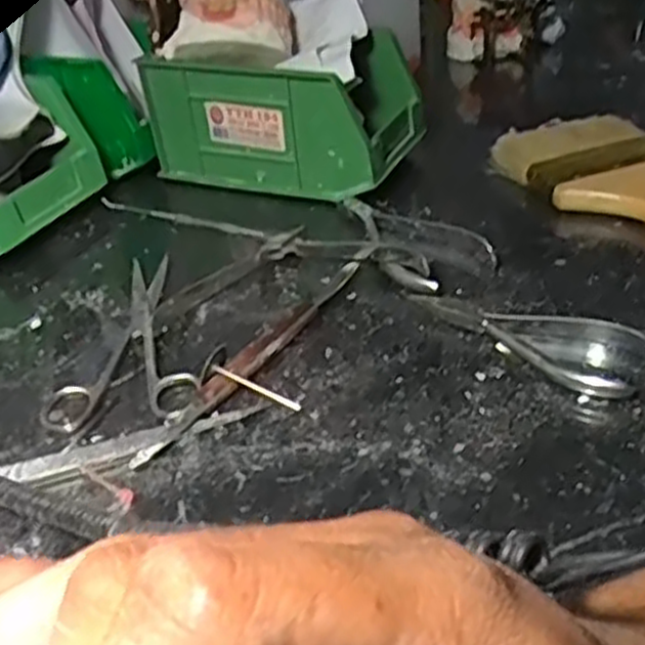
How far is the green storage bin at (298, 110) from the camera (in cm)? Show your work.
Edges: (152, 135), (422, 106)
Real span across the line of sight ≈ 19.0 cm
Span in pixels = √((422 - 152)² + (135 - 106)²) = 272 px
Focal length ≈ 800 px
Distance from the camera = focal length × real span / span in pixels = 800 × 19.0 / 272 = 55.9 cm
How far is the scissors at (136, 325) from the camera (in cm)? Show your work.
Edges: (166, 255), (58, 433)
Real span across the line of sight ≈ 10.8 cm
Span in pixels = √((166 - 58)² + (433 - 255)²) = 208 px
Distance from the camera = focal length × real span / span in pixels = 800 × 10.8 / 208 = 41.5 cm
